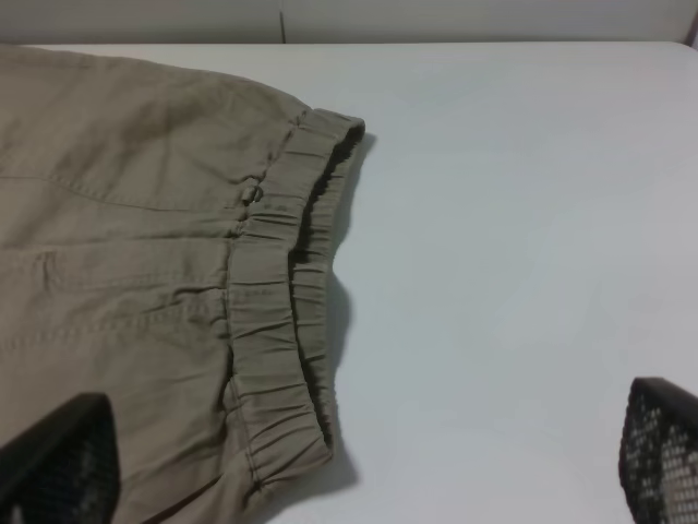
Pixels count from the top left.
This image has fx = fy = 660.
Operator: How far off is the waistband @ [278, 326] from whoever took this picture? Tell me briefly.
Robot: Close to 43.2 cm.
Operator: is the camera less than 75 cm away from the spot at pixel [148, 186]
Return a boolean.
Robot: True
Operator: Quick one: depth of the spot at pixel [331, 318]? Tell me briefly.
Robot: It's about 46.7 cm away.
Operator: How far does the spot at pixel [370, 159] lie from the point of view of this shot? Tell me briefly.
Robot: I'd estimate 57.9 cm.
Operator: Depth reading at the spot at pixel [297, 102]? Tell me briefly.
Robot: Estimated at 61.7 cm.
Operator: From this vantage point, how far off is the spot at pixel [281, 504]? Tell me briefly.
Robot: The camera is 38.1 cm from the spot at pixel [281, 504].
